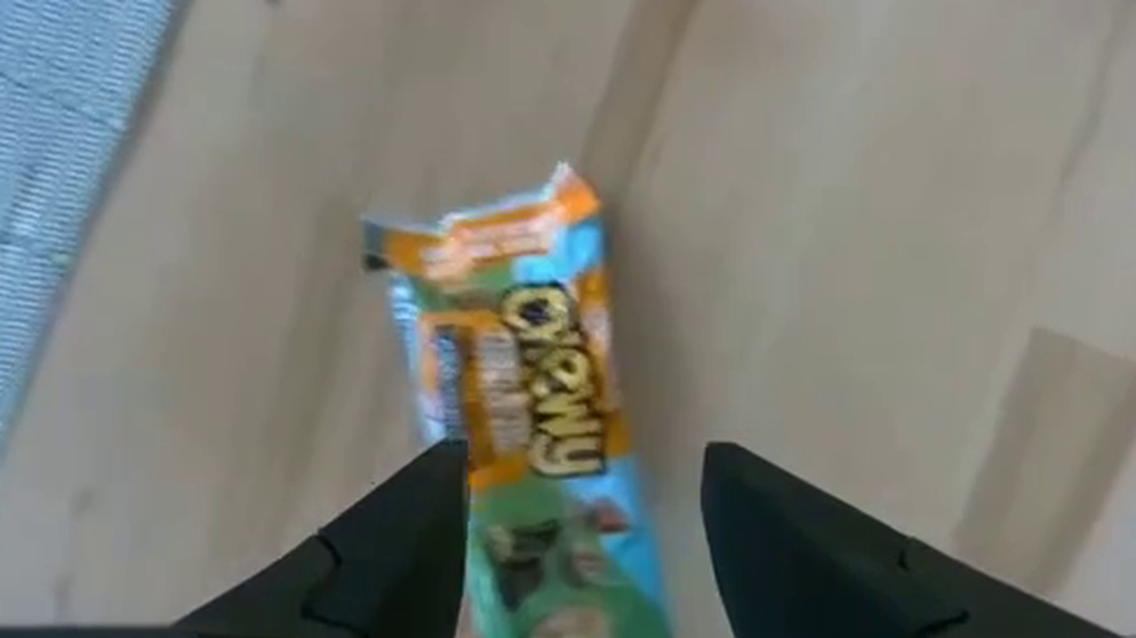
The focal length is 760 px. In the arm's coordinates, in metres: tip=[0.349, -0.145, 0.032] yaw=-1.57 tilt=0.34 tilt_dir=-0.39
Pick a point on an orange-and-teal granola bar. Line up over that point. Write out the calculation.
Orange-and-teal granola bar: at (524, 369)
Spot straight below the gripper: (584, 469)
Gap right in the picture ≈ -0.009 m
Gap up in the picture ≈ 0.016 m
Picture right, in the arm's axes = (cos(yaw), sin(yaw)) = (cos(-1.57), sin(-1.57)) = (0.001, -1.000)
Picture up, in the arm's axes = (-sin(yaw), cos(yaw)) = (1.000, 0.001)
Move = gap right × picture right + gap up × picture up = -0.009 × (0.001, -1.000) + 0.016 × (1.000, 0.001) = (0.016, 0.009) m
Goal = tip + move = (0.349, -0.145) + (0.016, 0.009) = (0.365, -0.136) m
Length of the move = √(0.016² + 0.009²) = 0.018 m
Lined up before moving (within 0.02 m)? 0.018 < 0.02, so yes
